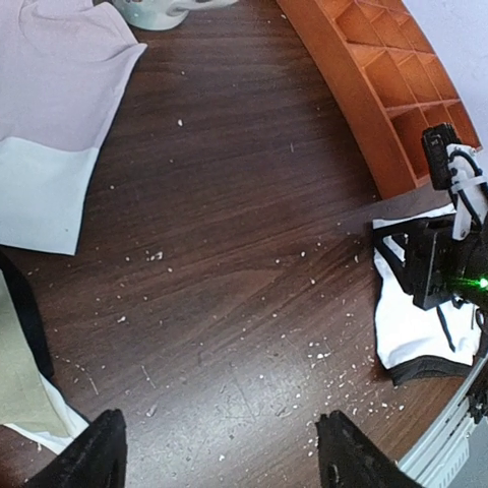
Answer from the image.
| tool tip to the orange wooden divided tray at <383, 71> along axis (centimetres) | 36.2 |
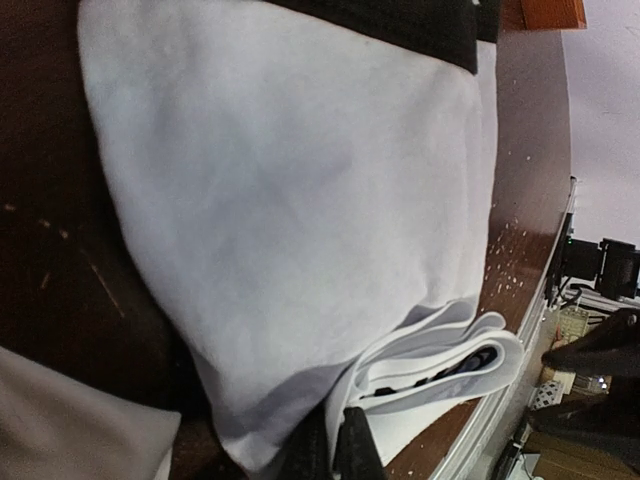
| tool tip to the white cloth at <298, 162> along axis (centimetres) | 0.6 |
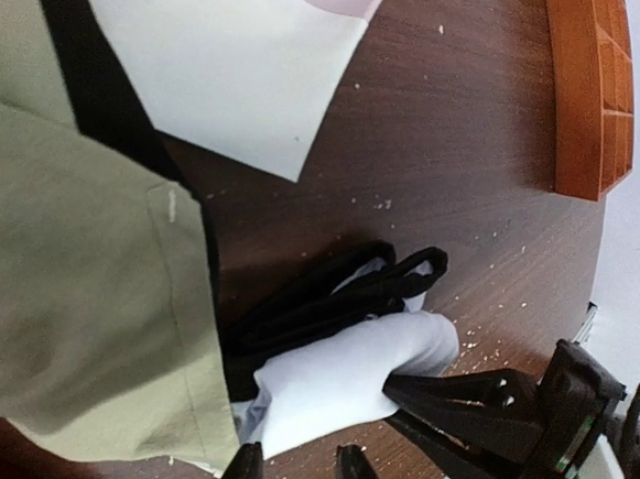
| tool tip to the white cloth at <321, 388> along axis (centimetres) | 4.0 |
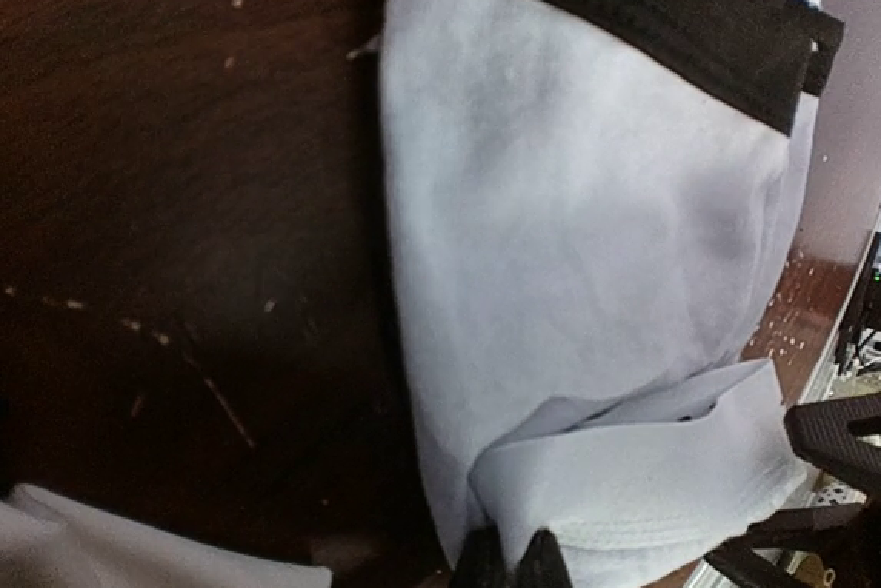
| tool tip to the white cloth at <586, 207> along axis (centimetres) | 1.6 |
